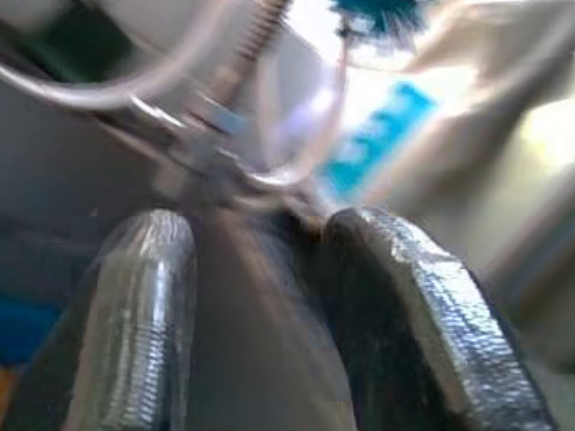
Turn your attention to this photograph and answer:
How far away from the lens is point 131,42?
0.482 m

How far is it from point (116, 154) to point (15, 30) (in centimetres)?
11.0

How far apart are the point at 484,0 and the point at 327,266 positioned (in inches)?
15.85

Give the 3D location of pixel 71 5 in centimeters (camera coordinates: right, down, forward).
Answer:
(-14.8, -14.4, 43.0)

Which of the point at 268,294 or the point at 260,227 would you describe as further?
the point at 260,227

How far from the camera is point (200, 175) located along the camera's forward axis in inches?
12.65

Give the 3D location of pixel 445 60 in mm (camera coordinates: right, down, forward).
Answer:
(113, -114, 490)

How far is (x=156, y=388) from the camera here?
0.198 ft

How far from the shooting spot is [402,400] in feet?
0.236

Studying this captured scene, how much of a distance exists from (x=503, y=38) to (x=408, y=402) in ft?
1.413

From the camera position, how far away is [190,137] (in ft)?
1.022

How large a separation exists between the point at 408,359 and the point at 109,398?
0.100 feet

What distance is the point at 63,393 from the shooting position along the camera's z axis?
5.9 cm

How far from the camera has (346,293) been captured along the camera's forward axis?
9.5 centimetres

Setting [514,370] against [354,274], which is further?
[354,274]

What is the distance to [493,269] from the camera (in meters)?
0.405

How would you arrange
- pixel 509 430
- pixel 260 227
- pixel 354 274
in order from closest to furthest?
pixel 509 430, pixel 354 274, pixel 260 227

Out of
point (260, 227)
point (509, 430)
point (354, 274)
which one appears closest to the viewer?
point (509, 430)

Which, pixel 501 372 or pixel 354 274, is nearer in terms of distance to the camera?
pixel 501 372

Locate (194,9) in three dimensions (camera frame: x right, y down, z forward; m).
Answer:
(-0.071, -0.157, 0.486)

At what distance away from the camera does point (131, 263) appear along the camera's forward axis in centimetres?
7.4

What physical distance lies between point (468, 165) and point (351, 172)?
93mm
